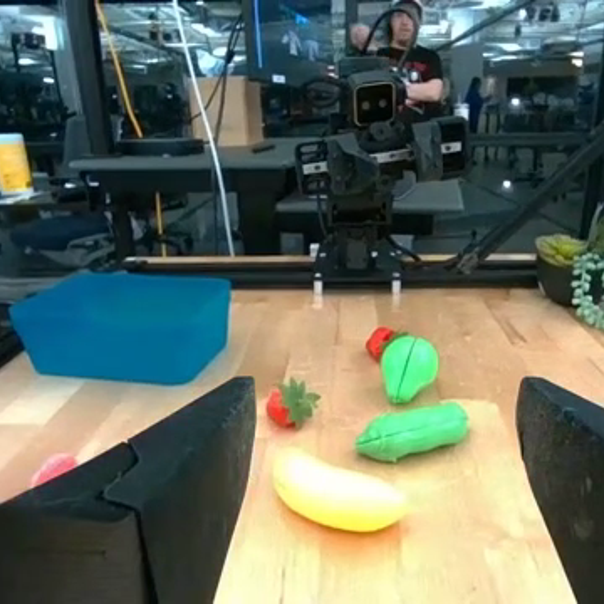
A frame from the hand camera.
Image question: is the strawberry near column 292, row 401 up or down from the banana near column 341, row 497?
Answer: up
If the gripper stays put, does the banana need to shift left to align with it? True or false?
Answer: false
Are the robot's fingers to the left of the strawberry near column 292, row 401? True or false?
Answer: false
